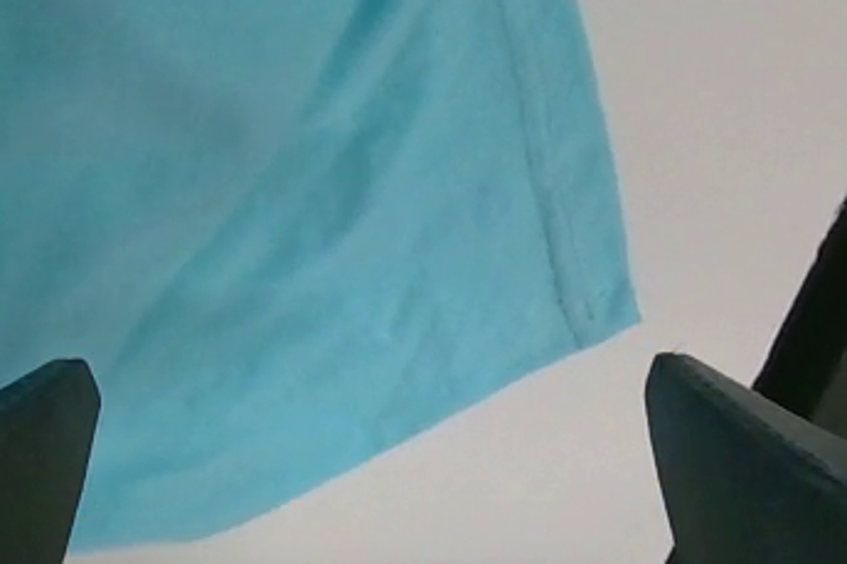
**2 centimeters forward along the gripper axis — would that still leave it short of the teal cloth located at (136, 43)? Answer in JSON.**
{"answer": true}

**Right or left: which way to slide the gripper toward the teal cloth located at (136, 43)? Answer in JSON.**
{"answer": "left"}

